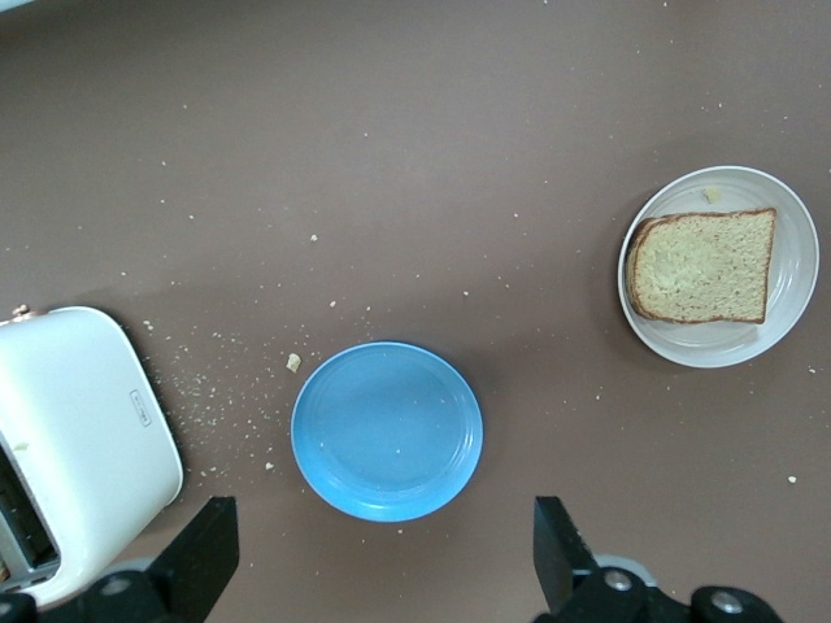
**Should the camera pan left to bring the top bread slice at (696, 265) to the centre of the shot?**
no

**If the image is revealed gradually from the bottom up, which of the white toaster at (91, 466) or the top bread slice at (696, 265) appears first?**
the white toaster

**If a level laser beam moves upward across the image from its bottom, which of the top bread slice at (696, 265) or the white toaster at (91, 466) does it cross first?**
the white toaster

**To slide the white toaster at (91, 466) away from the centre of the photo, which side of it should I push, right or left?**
right

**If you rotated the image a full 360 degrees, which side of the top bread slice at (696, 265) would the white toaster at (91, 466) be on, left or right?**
left

